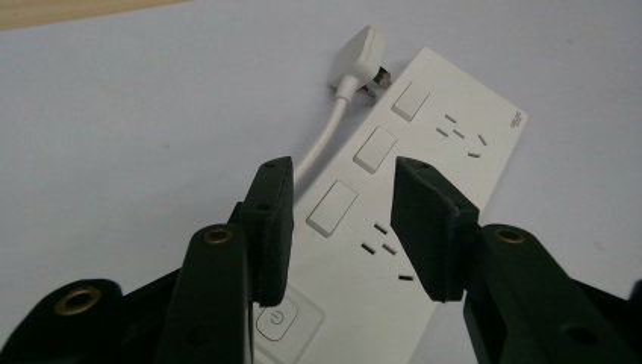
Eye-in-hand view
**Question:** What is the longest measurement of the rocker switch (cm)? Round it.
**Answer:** Estimated 3 centimeters.

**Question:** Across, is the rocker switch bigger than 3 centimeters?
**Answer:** No

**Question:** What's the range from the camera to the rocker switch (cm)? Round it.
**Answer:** It's roughly 17 centimeters from the lens.

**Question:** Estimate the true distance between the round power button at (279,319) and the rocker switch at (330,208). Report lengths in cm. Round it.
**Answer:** ~6 centimeters

